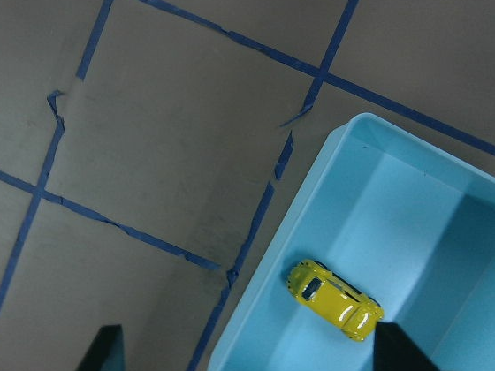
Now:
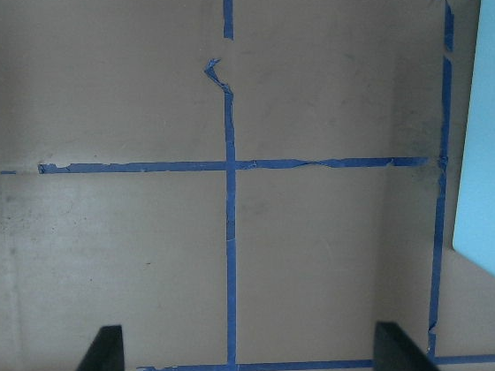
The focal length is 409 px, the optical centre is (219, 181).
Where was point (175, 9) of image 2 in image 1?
[42, 32]
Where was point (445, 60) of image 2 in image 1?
[269, 185]
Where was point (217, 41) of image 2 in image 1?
[67, 76]
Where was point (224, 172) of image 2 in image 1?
[30, 195]
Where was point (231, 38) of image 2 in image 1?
[81, 79]
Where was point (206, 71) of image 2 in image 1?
[48, 98]
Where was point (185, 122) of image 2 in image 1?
[12, 135]
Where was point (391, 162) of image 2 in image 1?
[184, 254]
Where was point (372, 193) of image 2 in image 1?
[156, 275]
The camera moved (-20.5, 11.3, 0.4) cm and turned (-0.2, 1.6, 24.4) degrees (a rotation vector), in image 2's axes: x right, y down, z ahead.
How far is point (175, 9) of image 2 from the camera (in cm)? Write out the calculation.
Same point in image 1: (42, 32)
Lens distortion: small
Without the rotation = (42, 32) rotated by (0.2, -1.6, -24.4) degrees = (-19, 118)
Parallax in x = -19 - 175 = -194 px
Pixels from centre = -19 - 219 = -238 px
Depth = (focal length * move right - pixels from centre * move ahead) / parallax = (409 * (-20.5) - (-238) * 0.4) / (-194) = (-8384.5 - (-95.2)) / (-194) = -8289.3 / (-194) = 42.7 cm
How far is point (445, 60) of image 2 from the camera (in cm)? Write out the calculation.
Same point in image 1: (269, 185)
Lens distortion: small
Without the rotation = (269, 185) rotated by (0.2, -1.6, -24.4) degrees = (255, 165)
Parallax in x = 255 - 445 = -190 px
Pixels from centre = 255 - 219 = 36 px
Depth = (focal length * move right - pixels from centre * move ahead) / parallax = (409 * (-20.5) - 36 * 0.4) / (-190) = (-8384.5 - 14.4) / (-190) = -8398.9 / (-190) = 44.2 cm
